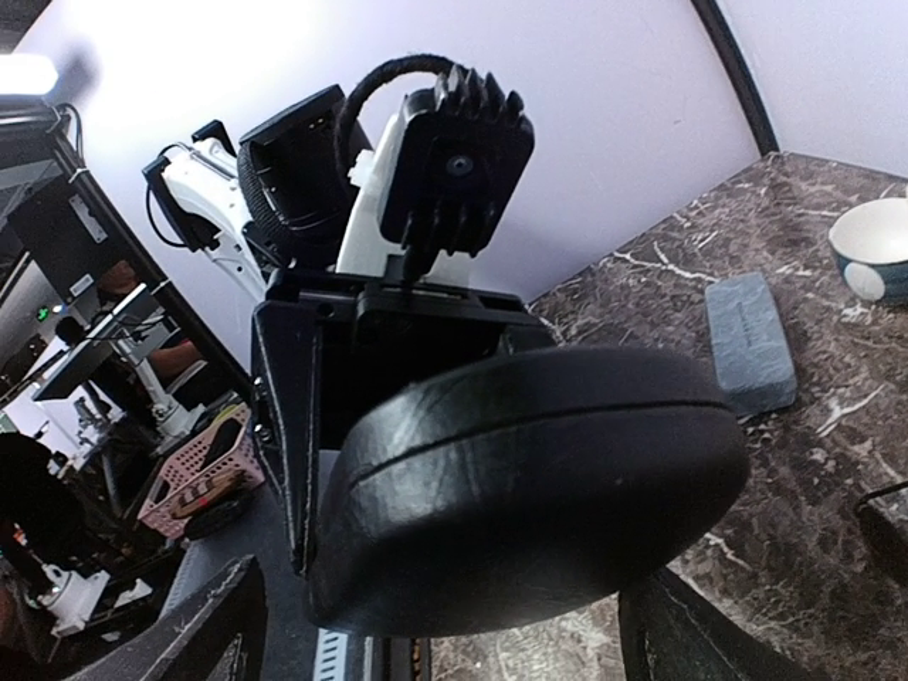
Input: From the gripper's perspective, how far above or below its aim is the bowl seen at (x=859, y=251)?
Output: Up by 27 millimeters
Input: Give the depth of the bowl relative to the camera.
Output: ~296 millimeters
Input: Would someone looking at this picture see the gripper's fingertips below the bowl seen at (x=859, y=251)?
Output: Yes
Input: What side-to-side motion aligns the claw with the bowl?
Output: Right by 347 millimeters
